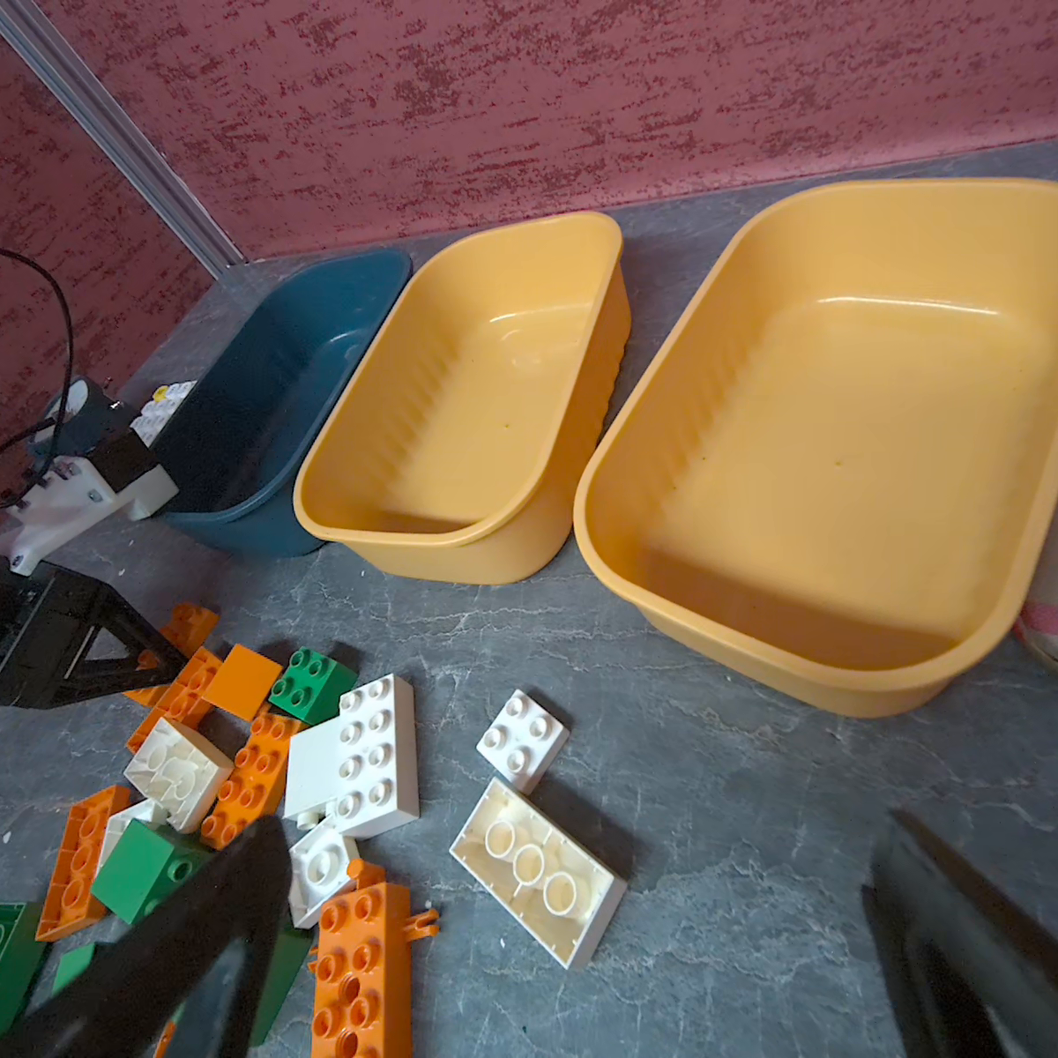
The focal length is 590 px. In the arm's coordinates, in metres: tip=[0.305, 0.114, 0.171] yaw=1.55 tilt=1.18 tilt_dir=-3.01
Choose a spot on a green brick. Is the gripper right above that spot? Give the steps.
Green brick: pixel (307, 692)
Where the gripper would land: (729, 962)
Gap right in the image ≈ -0.200 m
Gap up in the image ≈ 0.112 m
Image right, in the arm's axes = (cos(yaw), sin(yaw)) = (cos(1.55), sin(1.55)) = (0.021, 1.000)
Image up, in the arm's axes = (-sin(yaw), cos(yaw)) = (-1.000, 0.021)
Move = gap right × image right + gap up × image up = -0.200 × (0.021, 1.000) + 0.112 × (-1.000, 0.021) = (-0.116, -0.198) m
New position = tip + move = (0.305, 0.114) + (-0.116, -0.198) = (0.189, -0.084) m
Distance to move = √((-0.116)² + (-0.198)²) = 0.229 m
Lined up (within 0.02 m)? 0.229 ≥ 0.02, so no
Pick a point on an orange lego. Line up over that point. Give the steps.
Orange lego: pixel (71, 912)
Where the gripper would land: (729, 962)
Gap right in the image ≈ -0.331 m
Gap up in the image ≈ 0.024 m
Image right, in the arm's axes = (cos(yaw), sin(yaw)) = (cos(1.55), sin(1.55)) = (0.021, 1.000)
Image up, in the arm's axes = (-sin(yaw), cos(yaw)) = (-1.000, 0.021)
Move = gap right × image right + gap up × image up = -0.331 × (0.021, 1.000) + 0.024 × (-1.000, 0.021) = (-0.031, -0.330) m
New position = tip + move = (0.305, 0.114) + (-0.031, -0.330) = (0.274, -0.216) m
Distance to move = √((-0.031)² + (-0.330)²) = 0.331 m
Lined up to begin with (within 0.02 m)? 0.331 ≥ 0.02, so no
